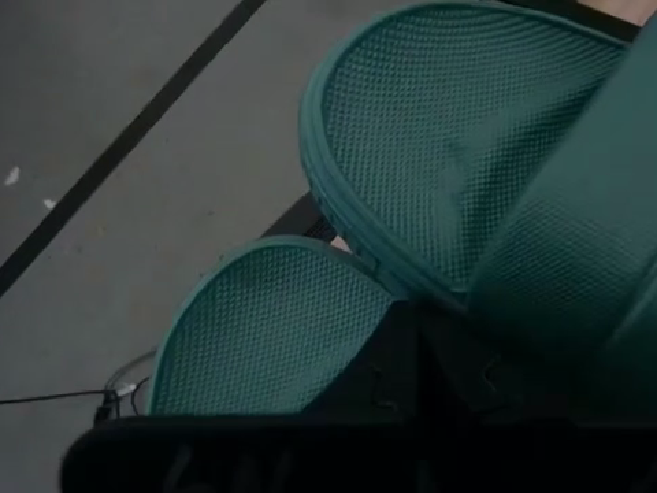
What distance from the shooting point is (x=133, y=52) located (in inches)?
58.84

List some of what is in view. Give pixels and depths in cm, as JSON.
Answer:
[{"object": "teal slide", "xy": [589, 206], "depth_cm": 9.2}]

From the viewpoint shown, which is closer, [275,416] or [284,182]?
[275,416]

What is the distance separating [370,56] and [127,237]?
1.308 metres

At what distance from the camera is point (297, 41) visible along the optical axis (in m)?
1.395

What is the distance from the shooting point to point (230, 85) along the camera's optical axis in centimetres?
139.1

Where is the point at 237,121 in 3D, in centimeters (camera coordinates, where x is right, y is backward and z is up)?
(-26.6, -134.8, 37.1)

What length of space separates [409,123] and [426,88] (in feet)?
0.039

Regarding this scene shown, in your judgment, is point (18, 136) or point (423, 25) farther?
point (18, 136)

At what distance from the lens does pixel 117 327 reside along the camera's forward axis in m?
1.221

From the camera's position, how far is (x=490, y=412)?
0.183ft

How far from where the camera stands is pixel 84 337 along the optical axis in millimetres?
1230

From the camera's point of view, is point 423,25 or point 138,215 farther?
point 138,215

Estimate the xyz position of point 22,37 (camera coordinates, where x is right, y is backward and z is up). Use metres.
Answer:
(-1.019, -1.588, 0.700)

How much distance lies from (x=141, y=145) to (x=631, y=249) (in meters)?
1.465

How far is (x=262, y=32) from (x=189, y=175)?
1.714 ft

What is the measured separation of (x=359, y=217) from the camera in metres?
0.109

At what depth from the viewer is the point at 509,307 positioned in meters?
0.099
